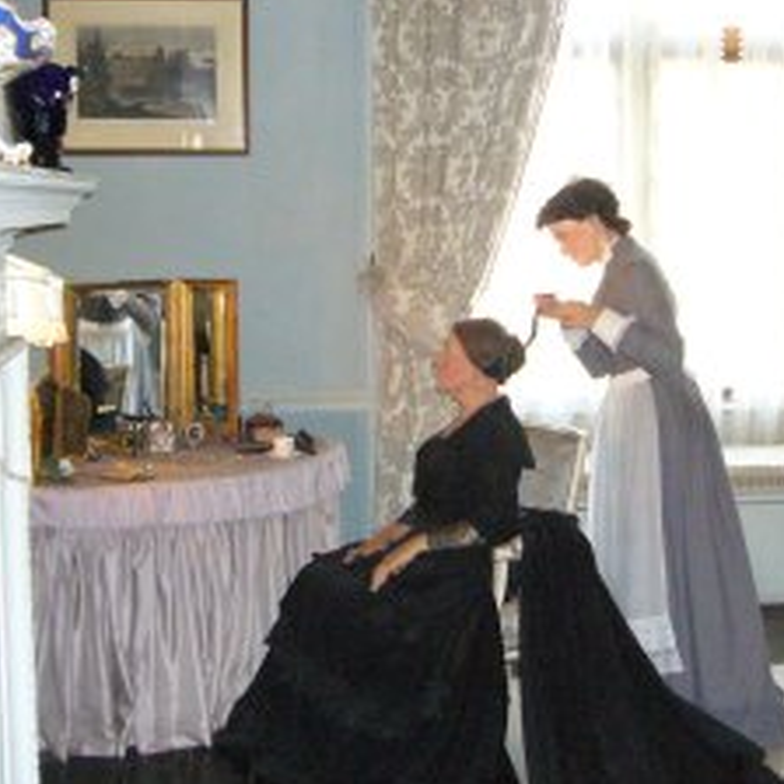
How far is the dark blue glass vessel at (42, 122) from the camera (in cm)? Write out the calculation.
Opposite edges: (52, 61), (38, 168)
Physical size ≈ 23.3 cm
Size in the image = sqrt((52 - 38)^2 + (168 - 61)^2) = 108 px
Focal length ≈ 1340 px
Depth = focal length * physical size / size in the image = 1340 * 23.3 / 108 = 289.1 cm
